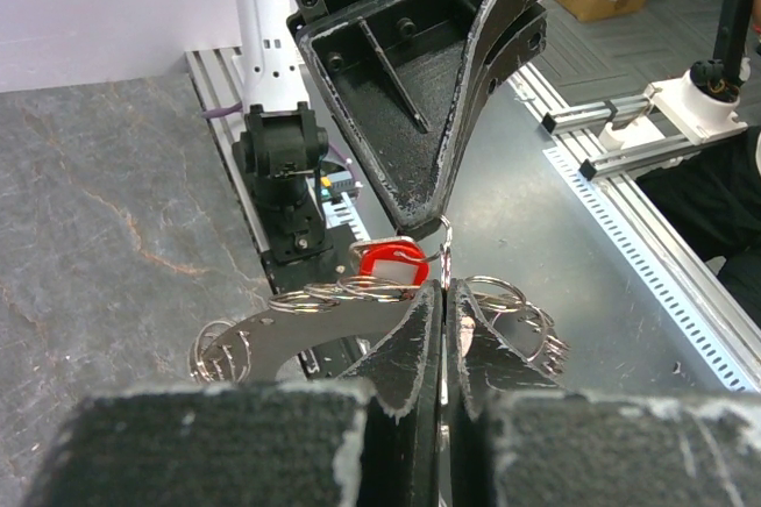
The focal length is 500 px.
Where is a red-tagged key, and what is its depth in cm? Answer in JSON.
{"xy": [393, 259], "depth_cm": 15.9}
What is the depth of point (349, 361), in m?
0.538
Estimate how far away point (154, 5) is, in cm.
68.1
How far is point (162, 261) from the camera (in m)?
0.551
